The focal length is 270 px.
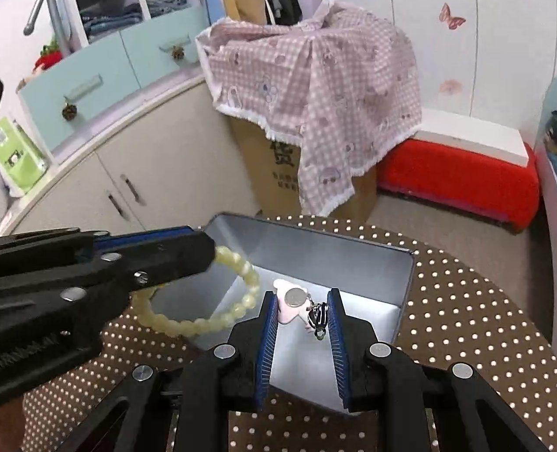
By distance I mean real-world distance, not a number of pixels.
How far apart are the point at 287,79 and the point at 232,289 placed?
2.036 ft

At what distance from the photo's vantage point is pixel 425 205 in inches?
46.69

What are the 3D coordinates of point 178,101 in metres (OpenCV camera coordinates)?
(-0.343, -0.422, 0.801)

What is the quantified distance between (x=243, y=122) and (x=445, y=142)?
2.690ft

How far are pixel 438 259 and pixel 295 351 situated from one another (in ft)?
0.462

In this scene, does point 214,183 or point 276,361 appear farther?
point 214,183

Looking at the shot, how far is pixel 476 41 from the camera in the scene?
741 millimetres

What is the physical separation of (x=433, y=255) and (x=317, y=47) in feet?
2.030

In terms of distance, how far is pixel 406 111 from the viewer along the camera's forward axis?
952mm

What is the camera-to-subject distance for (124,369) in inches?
7.63

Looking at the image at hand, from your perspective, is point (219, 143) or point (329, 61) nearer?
point (329, 61)

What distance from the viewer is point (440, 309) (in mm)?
169

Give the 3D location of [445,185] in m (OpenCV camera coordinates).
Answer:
(0.728, -0.186, 1.010)

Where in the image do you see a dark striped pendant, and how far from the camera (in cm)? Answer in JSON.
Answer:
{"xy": [317, 317], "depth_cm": 11.9}

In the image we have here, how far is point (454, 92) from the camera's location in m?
0.990

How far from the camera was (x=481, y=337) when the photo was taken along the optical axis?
0.142m

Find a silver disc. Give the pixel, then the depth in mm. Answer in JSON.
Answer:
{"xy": [293, 299], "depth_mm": 124}

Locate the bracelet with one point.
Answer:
(200,320)

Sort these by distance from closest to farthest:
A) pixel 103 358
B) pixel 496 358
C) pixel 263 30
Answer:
1. pixel 496 358
2. pixel 103 358
3. pixel 263 30

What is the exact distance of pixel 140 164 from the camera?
0.765 m
